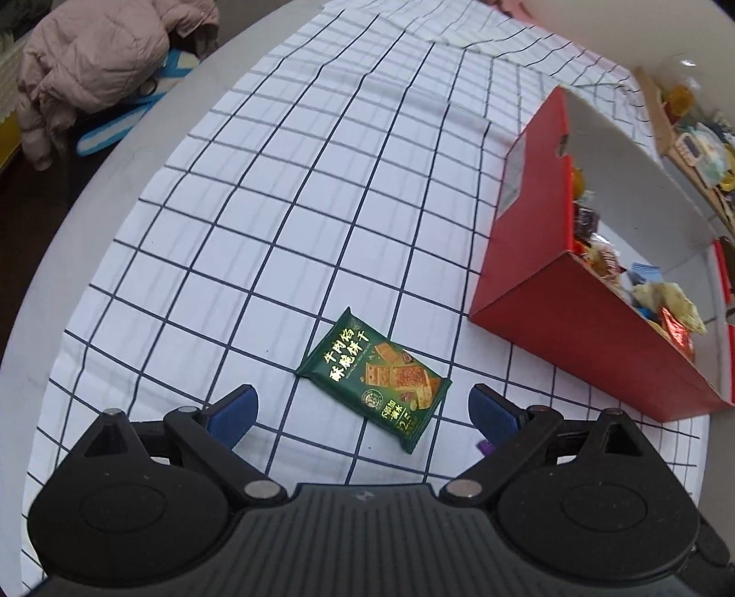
Tell which is farther away: the checked cloth located at (284, 193) or the surface at (278, 422). Answer in a sentence.
That's the checked cloth located at (284, 193).

Kindly provide the distance between the checked cloth located at (284, 193) and the surface at (146, 250). Tell me briefly.
About 0.111 m, straight-line.

If I'm looking through this camera, how far away is the surface at (331, 173)? Tell me briefly.
0.260 m.

Find the distance between the surface at (327, 429) and the camera. Tell me briefly.
Somewhere near 0.196 m.

Find the distance between the surface at (197, 176) and the camera. Answer in a sentence.
I'd say 0.235 m.

Give me the depth of the surface at (518, 163). Tell me briefly.
Approximately 0.271 m.

